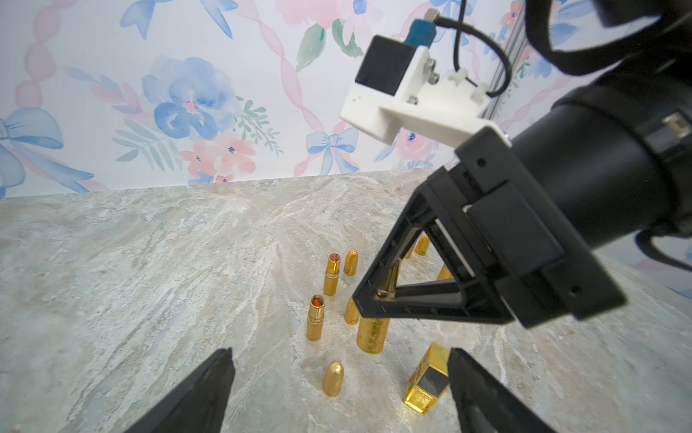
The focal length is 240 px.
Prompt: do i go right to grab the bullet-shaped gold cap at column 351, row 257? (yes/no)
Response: yes

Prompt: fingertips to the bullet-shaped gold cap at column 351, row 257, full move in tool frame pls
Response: right 1.6 centimetres, down 12.4 centimetres, forward 23.7 centimetres

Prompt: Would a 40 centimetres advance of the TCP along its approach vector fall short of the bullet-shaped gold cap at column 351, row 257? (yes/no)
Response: no

